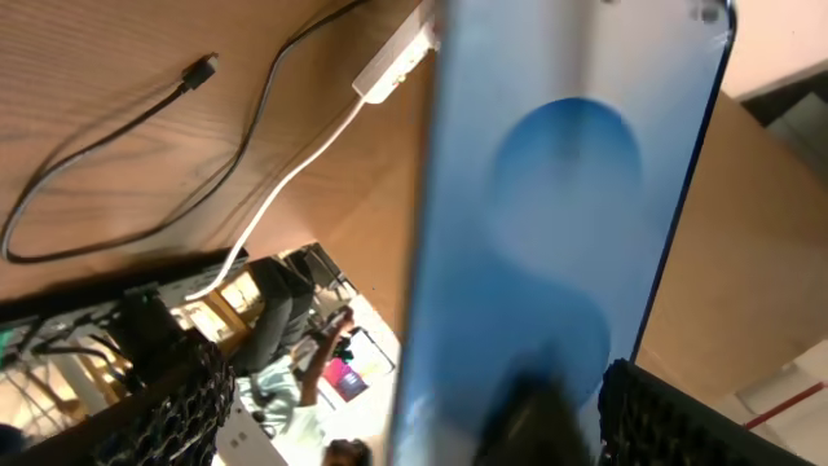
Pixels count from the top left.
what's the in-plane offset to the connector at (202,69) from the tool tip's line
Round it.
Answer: You point straight at the connector at (202,69) after moving 16 centimetres to the left and 4 centimetres up.
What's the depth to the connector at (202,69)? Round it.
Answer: Measured from the camera, the connector at (202,69) is 32 centimetres away.
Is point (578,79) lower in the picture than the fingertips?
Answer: No.
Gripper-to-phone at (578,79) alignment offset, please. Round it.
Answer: Pointing the fingers straight at the phone calls for a shift of 4 centimetres to the right and 6 centimetres up.
